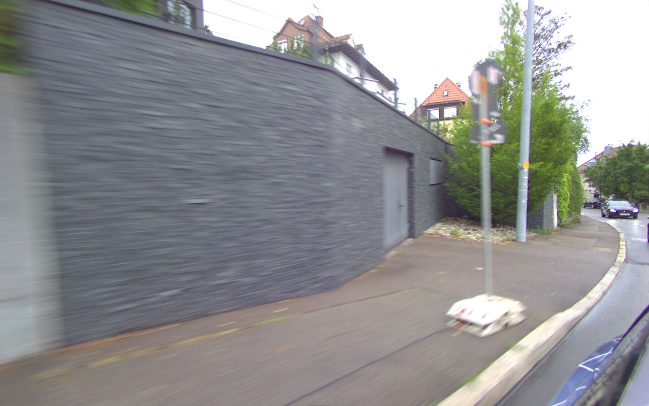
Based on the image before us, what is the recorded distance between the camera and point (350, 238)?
5.20 metres

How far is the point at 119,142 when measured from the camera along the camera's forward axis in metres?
3.05

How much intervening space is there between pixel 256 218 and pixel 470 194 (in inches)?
407

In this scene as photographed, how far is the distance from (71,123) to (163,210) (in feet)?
3.34

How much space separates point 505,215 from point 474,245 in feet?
21.4

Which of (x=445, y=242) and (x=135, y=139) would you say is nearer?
(x=135, y=139)

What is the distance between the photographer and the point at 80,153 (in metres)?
2.85

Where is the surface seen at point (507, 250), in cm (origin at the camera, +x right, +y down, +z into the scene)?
(465, 122, 832)

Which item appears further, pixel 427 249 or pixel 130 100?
pixel 427 249

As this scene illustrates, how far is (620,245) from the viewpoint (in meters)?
10.3

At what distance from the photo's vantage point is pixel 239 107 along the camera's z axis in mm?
3741

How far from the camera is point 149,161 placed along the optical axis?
319 centimetres

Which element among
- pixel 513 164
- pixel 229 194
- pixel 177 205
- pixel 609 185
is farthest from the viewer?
pixel 609 185

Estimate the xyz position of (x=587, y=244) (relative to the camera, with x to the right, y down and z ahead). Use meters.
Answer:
(8.38, 1.35, 10.50)

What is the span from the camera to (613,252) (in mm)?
9095

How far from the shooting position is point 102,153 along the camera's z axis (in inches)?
116

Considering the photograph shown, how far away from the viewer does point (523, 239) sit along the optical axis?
10.4 m

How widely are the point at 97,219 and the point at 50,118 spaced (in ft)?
2.79

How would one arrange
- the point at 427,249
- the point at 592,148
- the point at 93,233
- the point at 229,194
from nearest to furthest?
the point at 93,233, the point at 229,194, the point at 427,249, the point at 592,148

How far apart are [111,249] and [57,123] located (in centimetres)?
109

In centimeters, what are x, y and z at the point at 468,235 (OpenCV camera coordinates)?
(452, 106, 1021)

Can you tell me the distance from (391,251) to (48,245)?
6384 mm

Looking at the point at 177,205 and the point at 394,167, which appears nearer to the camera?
the point at 177,205
